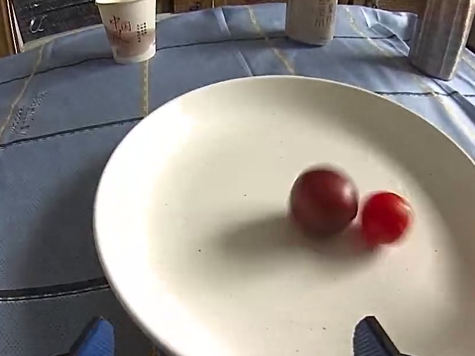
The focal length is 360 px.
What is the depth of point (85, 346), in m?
0.090
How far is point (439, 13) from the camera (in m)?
0.321
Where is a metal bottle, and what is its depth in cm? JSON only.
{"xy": [448, 2], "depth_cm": 30.5}
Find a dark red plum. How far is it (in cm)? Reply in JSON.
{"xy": [322, 200], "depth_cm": 18.4}
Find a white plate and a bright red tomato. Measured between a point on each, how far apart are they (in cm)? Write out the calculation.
White plate: at (214, 311), depth ≈ 17.5 cm
Bright red tomato: at (385, 217), depth ≈ 18.7 cm
Difference in the image plane ≈ 10.5 cm
Depth difference = 18.7 - 17.5 = 1.2 cm
Distance = sqrt(difference in the image plane^2 + depth difference^2) = sqrt(10.5^2 + 1.2^2) = 10.6 cm
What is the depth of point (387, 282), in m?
0.189
